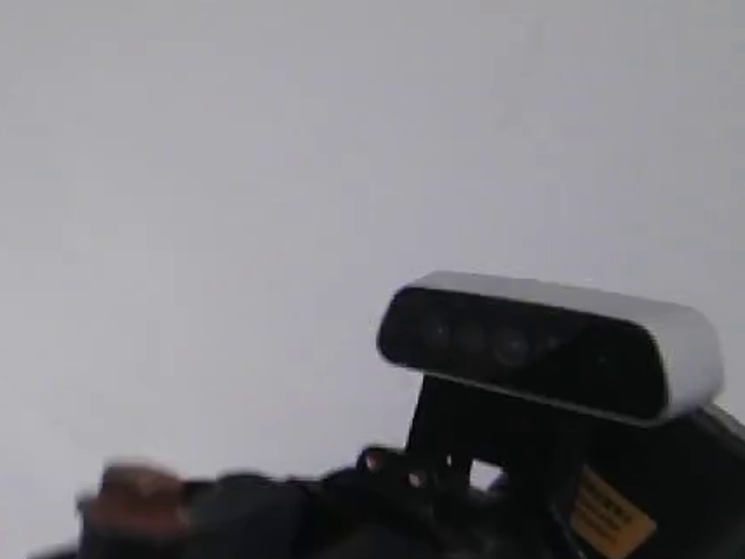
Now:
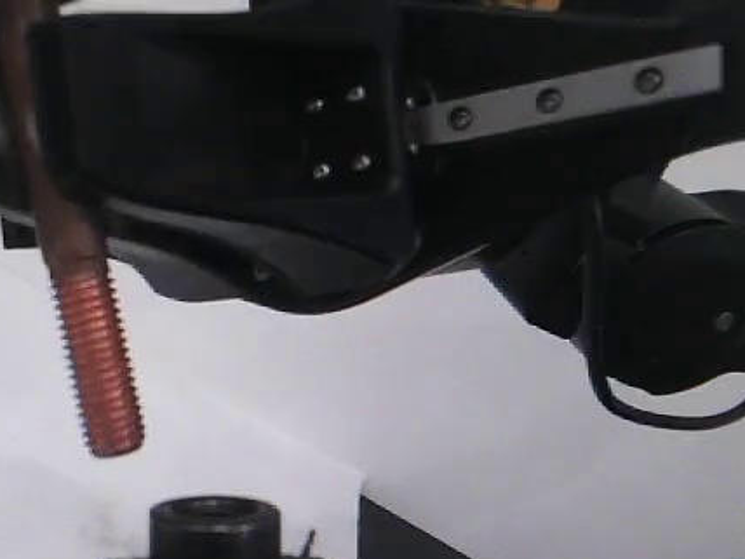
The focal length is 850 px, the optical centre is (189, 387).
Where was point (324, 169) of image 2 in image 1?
moved
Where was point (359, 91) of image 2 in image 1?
moved
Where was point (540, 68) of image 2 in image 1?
moved
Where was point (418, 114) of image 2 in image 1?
moved
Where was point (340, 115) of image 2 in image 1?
moved
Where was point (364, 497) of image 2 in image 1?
out of view
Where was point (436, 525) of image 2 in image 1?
out of view
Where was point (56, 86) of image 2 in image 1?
moved
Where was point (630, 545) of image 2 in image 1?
out of view
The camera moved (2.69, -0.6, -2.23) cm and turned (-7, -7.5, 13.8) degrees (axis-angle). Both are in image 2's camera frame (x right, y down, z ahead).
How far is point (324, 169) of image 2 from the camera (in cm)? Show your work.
Match in image 1: it moved, so can't triangulate
Depth by eye ≈ 15.4 cm
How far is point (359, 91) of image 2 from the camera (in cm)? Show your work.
Match in image 1: it moved, so can't triangulate
Depth by eye ≈ 14.6 cm
